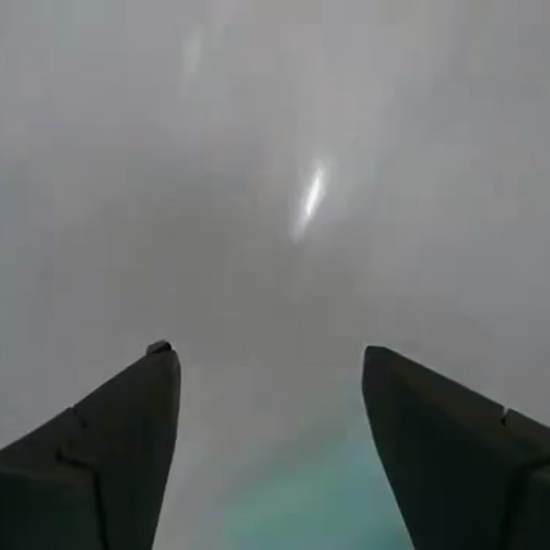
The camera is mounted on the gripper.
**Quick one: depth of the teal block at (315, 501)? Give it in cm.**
Estimated at 18.3 cm.

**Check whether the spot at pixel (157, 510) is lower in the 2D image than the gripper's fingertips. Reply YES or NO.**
YES.

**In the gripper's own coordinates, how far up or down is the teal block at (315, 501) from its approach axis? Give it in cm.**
Offset is 8.4 cm down.

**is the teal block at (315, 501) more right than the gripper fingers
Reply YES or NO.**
YES.

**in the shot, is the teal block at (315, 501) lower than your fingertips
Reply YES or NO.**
YES.

